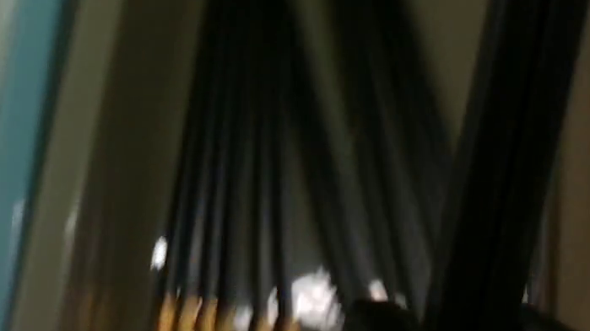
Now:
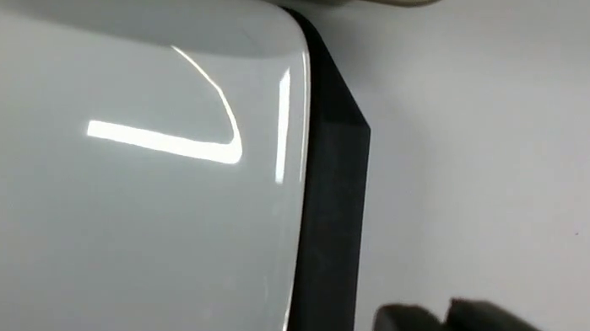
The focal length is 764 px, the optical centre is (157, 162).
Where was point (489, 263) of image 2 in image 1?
out of view
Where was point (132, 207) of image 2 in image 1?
out of view
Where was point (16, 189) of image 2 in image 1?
out of view
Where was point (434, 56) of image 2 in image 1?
out of view
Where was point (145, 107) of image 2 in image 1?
out of view
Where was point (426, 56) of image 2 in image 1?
out of view
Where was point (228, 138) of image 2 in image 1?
out of view
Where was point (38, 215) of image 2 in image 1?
out of view
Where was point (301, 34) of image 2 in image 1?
out of view
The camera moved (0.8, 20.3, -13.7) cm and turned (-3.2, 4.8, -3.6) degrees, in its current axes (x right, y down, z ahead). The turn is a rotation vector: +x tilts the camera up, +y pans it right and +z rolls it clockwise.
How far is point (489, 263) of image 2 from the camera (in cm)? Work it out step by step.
Same point in image 1: out of view, so can't triangulate
Estimated depth ≈ 42.2 cm
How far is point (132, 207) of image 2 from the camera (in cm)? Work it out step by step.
Same point in image 1: out of view, so can't triangulate
Estimated depth ≈ 40.0 cm
